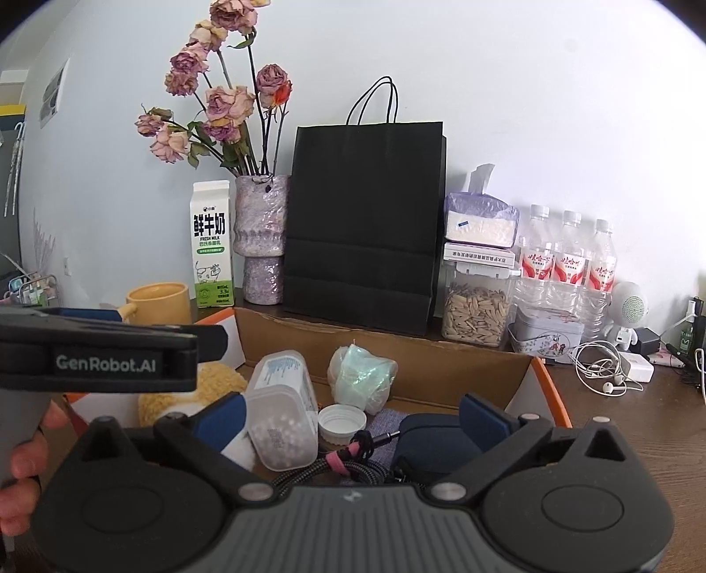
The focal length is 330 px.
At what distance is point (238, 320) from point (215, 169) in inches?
20.16

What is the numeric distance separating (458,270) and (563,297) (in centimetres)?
20.8

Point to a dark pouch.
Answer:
(436, 439)

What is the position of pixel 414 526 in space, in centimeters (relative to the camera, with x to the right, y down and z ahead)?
(1.0, 3.5, 4.7)

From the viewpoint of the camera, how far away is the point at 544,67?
386mm

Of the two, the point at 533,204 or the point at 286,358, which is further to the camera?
the point at 533,204

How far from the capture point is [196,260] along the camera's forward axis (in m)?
0.536

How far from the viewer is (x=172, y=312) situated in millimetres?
385

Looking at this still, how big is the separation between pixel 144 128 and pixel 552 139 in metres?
0.783

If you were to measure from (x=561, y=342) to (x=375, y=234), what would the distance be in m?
0.326

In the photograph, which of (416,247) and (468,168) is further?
(468,168)

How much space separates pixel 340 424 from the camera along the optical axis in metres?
0.258

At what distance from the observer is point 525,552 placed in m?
0.036

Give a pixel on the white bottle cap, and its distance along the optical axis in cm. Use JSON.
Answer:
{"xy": [342, 422], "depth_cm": 25.9}

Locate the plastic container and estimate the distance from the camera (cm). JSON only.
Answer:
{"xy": [282, 410], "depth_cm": 20.3}

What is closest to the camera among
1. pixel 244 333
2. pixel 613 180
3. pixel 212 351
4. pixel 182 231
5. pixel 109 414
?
pixel 212 351

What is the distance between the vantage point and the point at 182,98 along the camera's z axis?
2.117 feet

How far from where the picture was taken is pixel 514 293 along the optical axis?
444 mm

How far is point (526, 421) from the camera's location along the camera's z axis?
0.280 feet

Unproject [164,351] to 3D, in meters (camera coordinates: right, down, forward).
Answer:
(-0.060, 0.011, 0.092)
